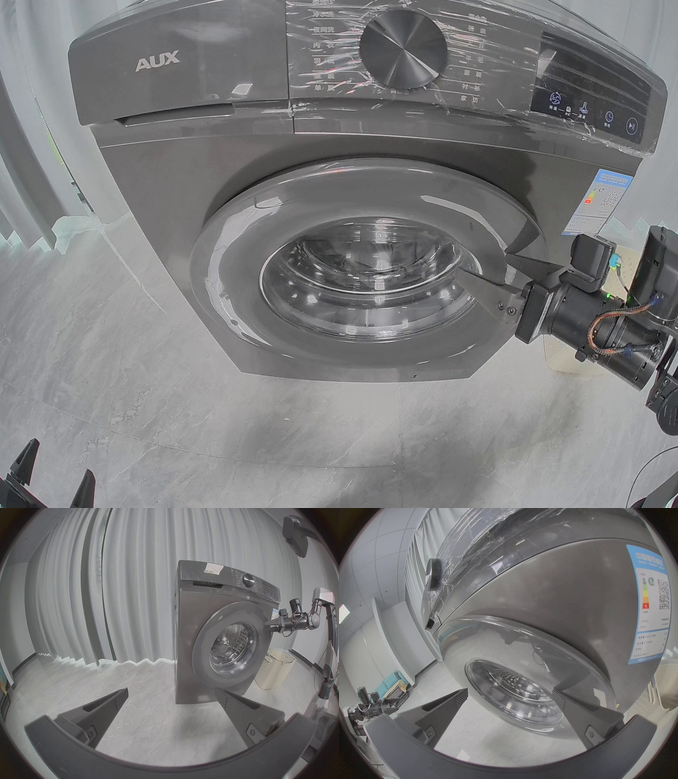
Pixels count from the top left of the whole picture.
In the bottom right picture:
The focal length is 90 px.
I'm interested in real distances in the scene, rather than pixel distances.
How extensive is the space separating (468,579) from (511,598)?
49 mm

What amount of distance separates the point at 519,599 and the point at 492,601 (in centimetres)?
2.5

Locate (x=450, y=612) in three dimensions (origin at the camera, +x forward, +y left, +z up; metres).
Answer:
(0.113, 0.084, 0.044)

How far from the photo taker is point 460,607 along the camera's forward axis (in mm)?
97

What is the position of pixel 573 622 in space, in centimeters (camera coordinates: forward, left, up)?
(5.7, -4.7, 1.5)

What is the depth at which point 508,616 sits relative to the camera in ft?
0.257

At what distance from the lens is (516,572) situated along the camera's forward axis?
0.184ft

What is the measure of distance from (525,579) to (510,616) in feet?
0.105

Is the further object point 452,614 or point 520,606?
point 452,614

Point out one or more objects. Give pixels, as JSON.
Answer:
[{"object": "door", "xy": [515, 691]}, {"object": "basket", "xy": [667, 684]}]

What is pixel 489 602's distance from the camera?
78mm

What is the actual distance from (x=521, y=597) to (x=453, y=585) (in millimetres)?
81

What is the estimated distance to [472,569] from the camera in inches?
2.56

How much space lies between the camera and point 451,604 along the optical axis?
0.102 meters

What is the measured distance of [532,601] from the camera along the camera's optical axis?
2.47 inches

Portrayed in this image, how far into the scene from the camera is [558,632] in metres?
0.066

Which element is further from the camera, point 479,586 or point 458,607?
point 458,607

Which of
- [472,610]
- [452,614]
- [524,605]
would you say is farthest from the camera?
[452,614]
